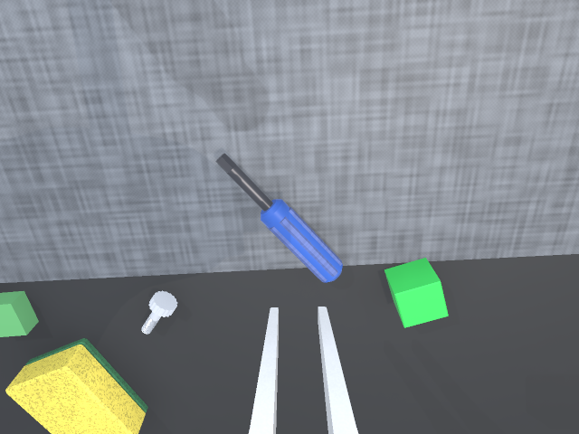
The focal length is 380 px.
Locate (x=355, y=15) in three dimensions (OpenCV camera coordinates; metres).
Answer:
(0.037, -0.112, 0.212)

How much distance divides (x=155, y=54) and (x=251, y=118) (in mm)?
66

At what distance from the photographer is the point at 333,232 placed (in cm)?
27.1

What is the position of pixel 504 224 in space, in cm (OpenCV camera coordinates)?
(15.2, 0.5, 26.9)

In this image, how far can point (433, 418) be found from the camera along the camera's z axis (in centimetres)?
35.6

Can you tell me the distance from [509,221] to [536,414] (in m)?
0.21

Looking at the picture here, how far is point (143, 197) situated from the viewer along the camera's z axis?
0.26m

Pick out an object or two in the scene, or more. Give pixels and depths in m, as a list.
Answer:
- cube (416,292): 0.255 m
- sponge (77,392): 0.293 m
- screwdriver (288,227): 0.245 m
- block (15,315): 0.282 m
- bolt (159,308): 0.276 m

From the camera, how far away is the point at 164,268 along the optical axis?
0.28m

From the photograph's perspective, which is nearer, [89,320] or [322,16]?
[322,16]

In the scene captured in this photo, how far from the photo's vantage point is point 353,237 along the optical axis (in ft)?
0.89

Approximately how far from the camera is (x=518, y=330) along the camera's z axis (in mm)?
311

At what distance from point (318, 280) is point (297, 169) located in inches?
3.55

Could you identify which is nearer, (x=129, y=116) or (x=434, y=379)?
(x=129, y=116)

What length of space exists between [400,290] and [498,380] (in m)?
0.16

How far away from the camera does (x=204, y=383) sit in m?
0.34

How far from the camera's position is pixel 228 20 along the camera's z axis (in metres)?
0.21

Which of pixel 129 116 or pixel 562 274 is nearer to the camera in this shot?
pixel 129 116
